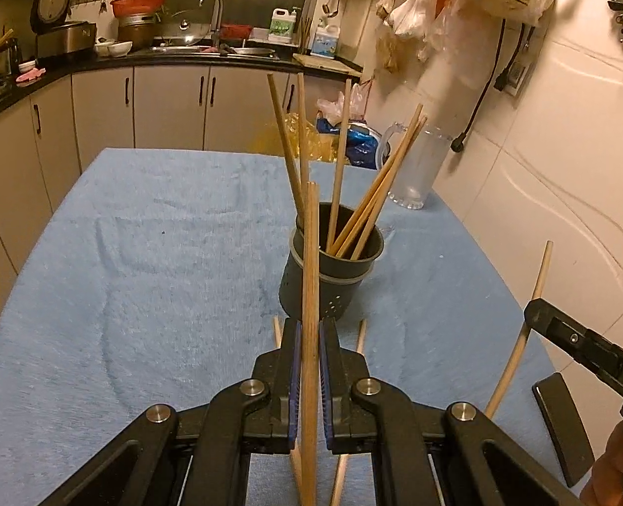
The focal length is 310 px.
Give me the depth of the holder. Answer in m. Round it. Tell me briefly. It may not be in the frame, in which case answer null.
About 0.25 m.

Locate a chopstick and estimate the distance from the camera (m). It may not be in the frame, in which case answer null.
x=311, y=295, 0.13 m

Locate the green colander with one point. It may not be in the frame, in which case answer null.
null

Could you check if the spot at x=344, y=201 is closer to the camera than 0.7 m? True or false?
True

Where in the image do you see a blue table, and how far from the camera (in m)? It may not be in the frame, in which case answer null.
x=140, y=290, 0.28 m

